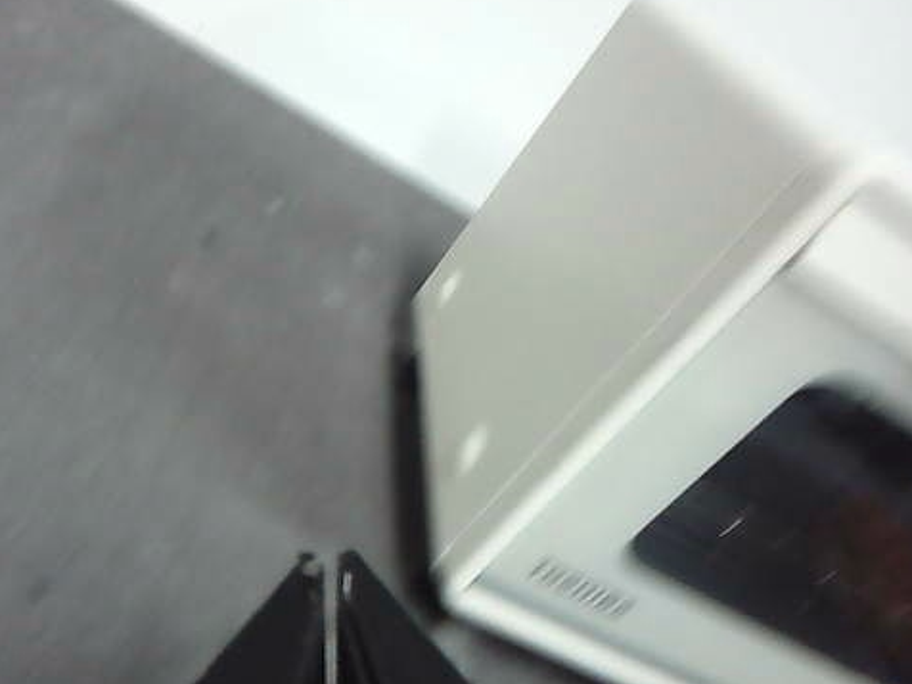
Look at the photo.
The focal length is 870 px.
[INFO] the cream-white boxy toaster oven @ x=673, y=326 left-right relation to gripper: right
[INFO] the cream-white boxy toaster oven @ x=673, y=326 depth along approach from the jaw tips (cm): 12.9
